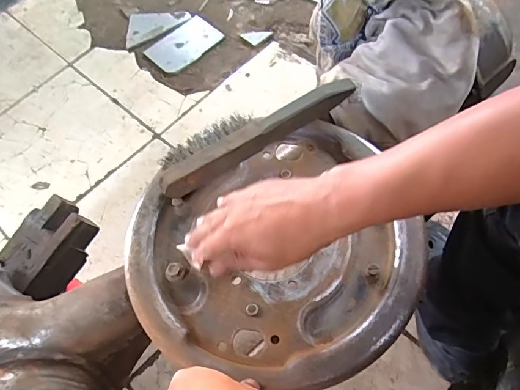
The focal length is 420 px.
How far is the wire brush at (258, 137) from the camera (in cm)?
46.9
